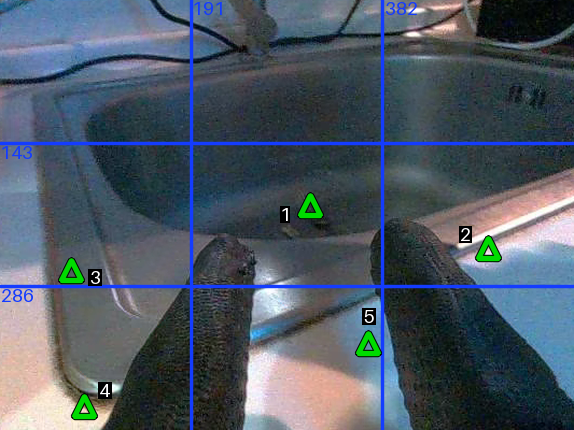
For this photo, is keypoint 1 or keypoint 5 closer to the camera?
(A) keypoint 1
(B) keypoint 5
(B) keypoint 5
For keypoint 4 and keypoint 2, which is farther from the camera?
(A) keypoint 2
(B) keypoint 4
(A) keypoint 2
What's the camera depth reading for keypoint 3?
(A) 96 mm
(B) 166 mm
(B) 166 mm
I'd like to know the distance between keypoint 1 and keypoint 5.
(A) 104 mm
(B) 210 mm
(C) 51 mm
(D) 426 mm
(D) 426 mm
